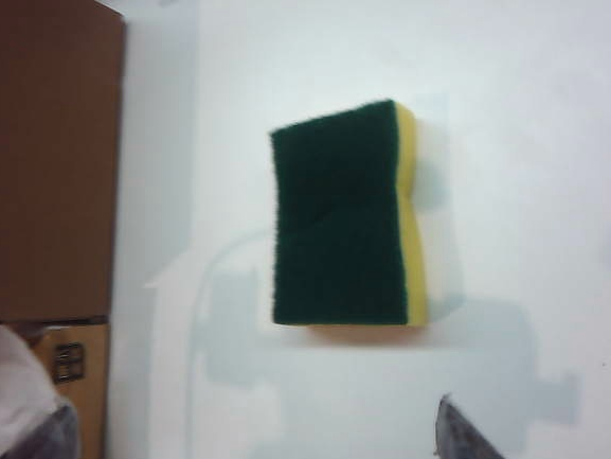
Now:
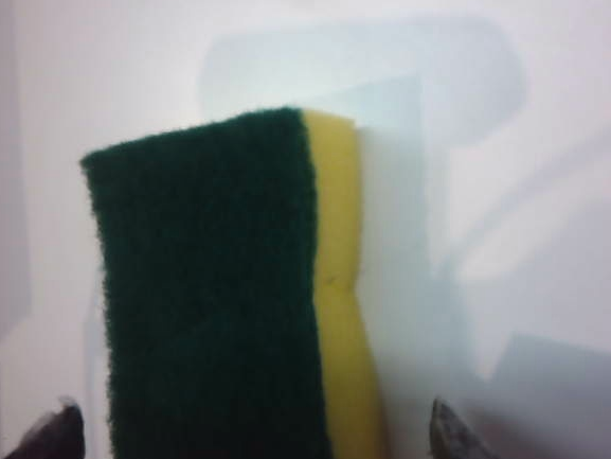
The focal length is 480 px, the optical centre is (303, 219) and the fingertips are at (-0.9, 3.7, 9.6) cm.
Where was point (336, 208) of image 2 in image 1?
[405, 150]
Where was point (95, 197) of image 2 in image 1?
[276, 152]
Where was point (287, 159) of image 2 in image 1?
[387, 122]
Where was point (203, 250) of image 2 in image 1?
[337, 173]
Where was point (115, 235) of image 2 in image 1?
[286, 170]
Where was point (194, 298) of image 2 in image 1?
[330, 198]
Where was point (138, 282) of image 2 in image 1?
[297, 194]
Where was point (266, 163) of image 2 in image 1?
[375, 126]
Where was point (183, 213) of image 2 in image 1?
[327, 155]
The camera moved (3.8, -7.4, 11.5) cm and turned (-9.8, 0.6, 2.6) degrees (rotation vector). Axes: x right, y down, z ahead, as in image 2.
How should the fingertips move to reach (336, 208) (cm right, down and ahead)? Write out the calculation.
In image 1: (405, 150)
Lens distortion: small
Without the rotation = (405, 150) rotated by (9.8, -0.6, -2.6) degrees = (399, 59)
Parallax in y = 59 - 208 = -149 px
Pixels from centre = 59 - 219 = -160 px
Depth = (focal length * move down - pixels from centre * move ahead) / parallax = (480 * (-7.4) - (-160) * 11.5) / (-149) = (-3552 - (-1840)) / (-149) = -1712 / (-149) = 11.5 cm
Right of the camera = (x - centre x) * depth / focal length = (336 - 303) * 11.5 / 480 = 0.8 cm
Down from the camera = (y - centre y) * depth / focal length = (208 - 219) * 11.5 / 480 = -0.3 cm
From the fingertips = (right, down, depth) - fingertips = (0.8, -0.3, 11.5) - (-0.9, 3.7, 9.6) = (1.7, -4.0, 1.9) cm
Would closing now pinch that exact spot? no
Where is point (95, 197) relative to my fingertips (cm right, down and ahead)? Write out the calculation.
In image 1: (276, 152)
Lens distortion: small
Without the rotation = (276, 152) rotated by (9.8, -0.6, -2.6) degrees = (265, 67)
Parallax in x = 265 - 95 = 170 px
Pixels from centre = 265 - 303 = -38 px
Depth = (focal length * move right - pixels from centre * move ahead) / parallax = (480 * 3.8 - (-38) * 11.5) / 170 = (1824 - (-437)) / 170 = 2261 / 170 = 13.3 cm
Right of the camera = (x - centre x) * depth / focal length = (95 - 303) * 13.3 / 480 = -5.8 cm
Down from the camera = (y - centre y) * depth / focal length = (197 - 219) * 13.3 / 480 = -0.6 cm
From the fingertips = (right, down, depth) - fingertips = (-5.8, -0.6, 13.3) - (-0.9, 3.7, 9.6) = (-4.9, -4.3, 3.7) cm
Would closing now pinch that exact spot? no
